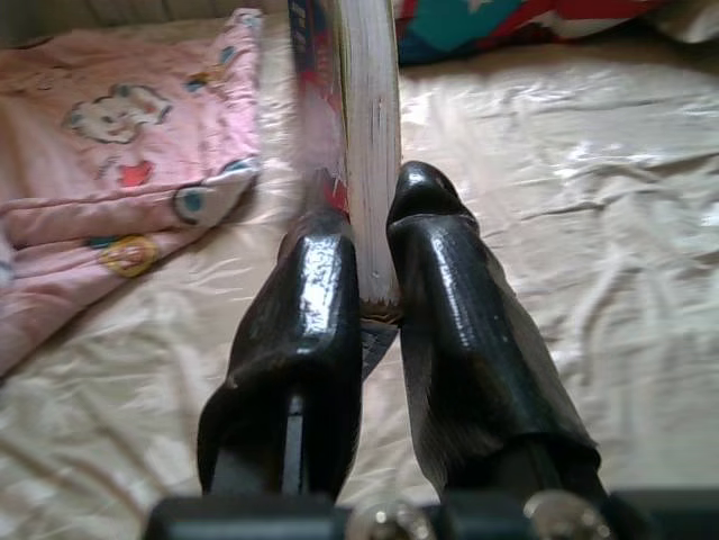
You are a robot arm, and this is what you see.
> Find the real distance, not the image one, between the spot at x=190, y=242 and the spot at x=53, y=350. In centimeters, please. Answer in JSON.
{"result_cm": 21}
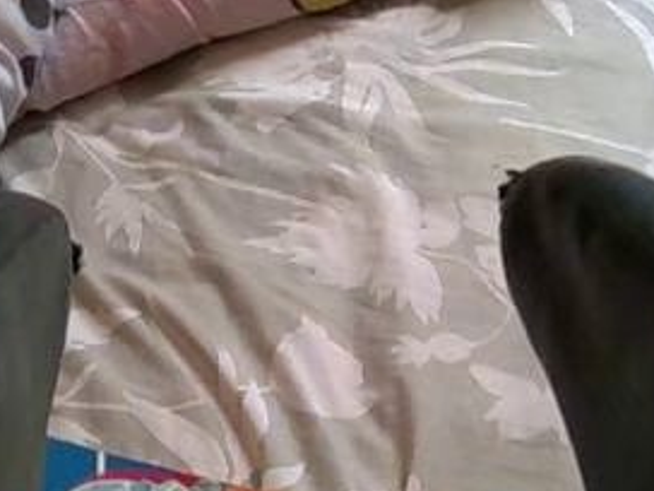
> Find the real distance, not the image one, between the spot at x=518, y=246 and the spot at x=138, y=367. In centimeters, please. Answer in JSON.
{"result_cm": 36}
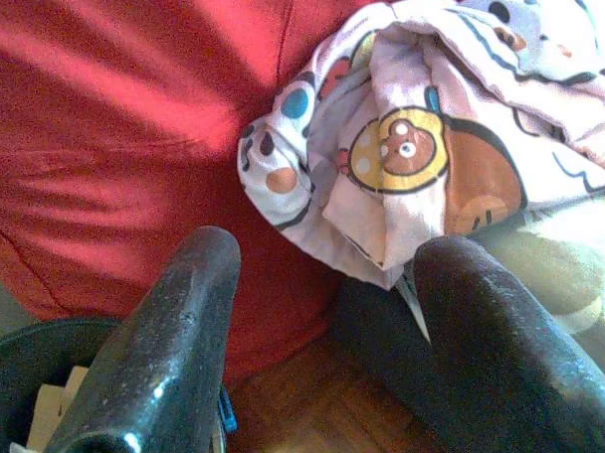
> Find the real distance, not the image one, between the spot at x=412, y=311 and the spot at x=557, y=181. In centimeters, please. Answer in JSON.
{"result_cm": 21}
